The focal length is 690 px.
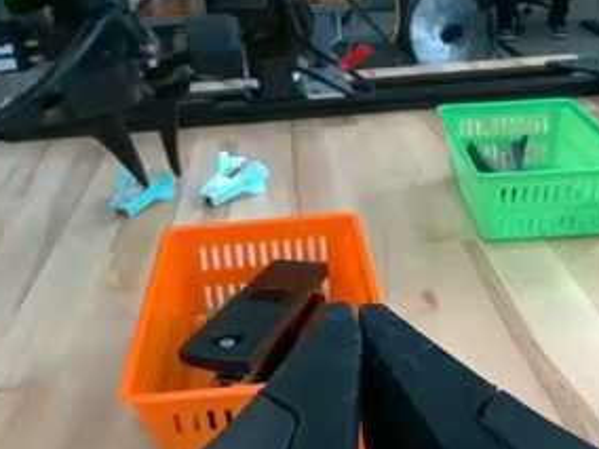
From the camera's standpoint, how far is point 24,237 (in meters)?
0.522

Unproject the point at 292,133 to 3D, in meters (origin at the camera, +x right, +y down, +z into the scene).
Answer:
(-0.007, -0.091, 0.691)

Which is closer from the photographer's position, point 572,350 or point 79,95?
point 572,350

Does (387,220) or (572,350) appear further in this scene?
(387,220)

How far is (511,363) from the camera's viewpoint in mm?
357

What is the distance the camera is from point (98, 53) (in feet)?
1.417

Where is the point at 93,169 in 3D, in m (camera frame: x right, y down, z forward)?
(-0.190, -0.051, 0.637)

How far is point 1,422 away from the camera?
34.3 centimetres

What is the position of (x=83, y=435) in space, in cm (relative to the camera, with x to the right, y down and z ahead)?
(-10.5, 10.2, 33.2)

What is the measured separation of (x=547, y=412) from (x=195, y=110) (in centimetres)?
50.9

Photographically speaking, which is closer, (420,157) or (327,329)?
(327,329)

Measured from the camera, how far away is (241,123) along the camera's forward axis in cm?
72.6

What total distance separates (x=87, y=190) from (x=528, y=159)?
0.377 metres

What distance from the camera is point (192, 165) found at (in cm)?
63.3

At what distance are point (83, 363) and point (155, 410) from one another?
5.51 inches

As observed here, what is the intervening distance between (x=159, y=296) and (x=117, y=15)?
7.80 inches

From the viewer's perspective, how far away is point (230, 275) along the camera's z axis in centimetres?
39.1

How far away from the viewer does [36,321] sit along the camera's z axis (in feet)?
1.382

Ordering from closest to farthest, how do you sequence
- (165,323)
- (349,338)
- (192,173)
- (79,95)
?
(349,338) < (165,323) < (79,95) < (192,173)

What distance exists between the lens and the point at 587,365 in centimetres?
35.2

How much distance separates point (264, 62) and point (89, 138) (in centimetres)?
19.9

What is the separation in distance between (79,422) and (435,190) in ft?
1.073

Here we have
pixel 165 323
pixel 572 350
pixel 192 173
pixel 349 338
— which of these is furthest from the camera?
pixel 192 173
